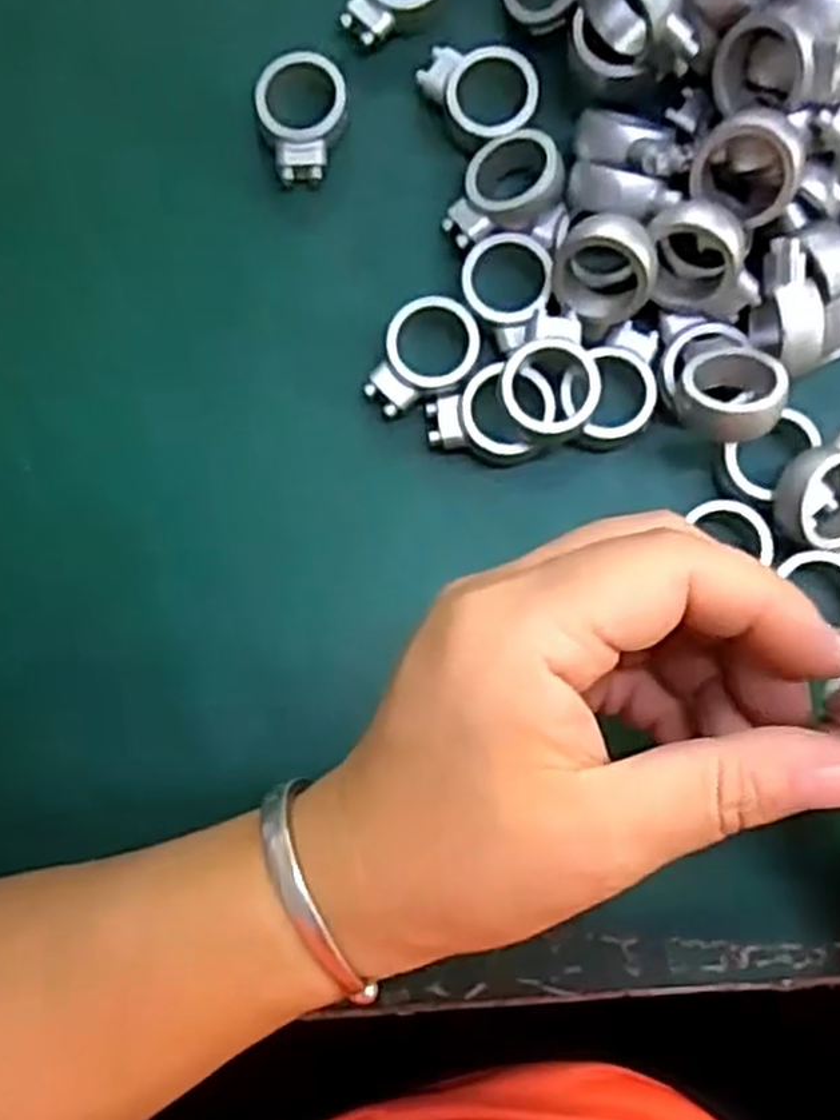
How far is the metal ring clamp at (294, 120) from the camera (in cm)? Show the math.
Edges: (299, 50), (299, 187)
Physical span ≈ 3.9 cm
Span in pixels = 187 - 50 = 137 px
Focal length ≈ 960 px
Distance from the camera = focal length · physical span / span in pixels = 960 · 3.9 / 137 = 27.3 cm
